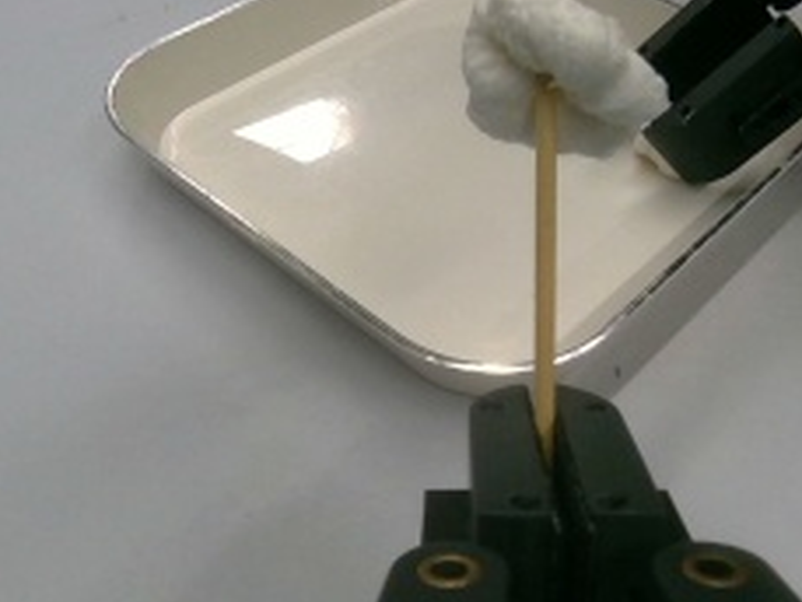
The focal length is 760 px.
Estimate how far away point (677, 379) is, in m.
0.167
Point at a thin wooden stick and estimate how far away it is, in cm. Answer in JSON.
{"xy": [544, 397], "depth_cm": 9.8}
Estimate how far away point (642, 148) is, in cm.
20.3
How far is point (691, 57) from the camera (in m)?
0.193
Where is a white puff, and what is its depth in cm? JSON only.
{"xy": [537, 33], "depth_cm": 9.2}
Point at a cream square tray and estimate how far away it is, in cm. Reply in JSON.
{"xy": [292, 103], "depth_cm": 21.8}
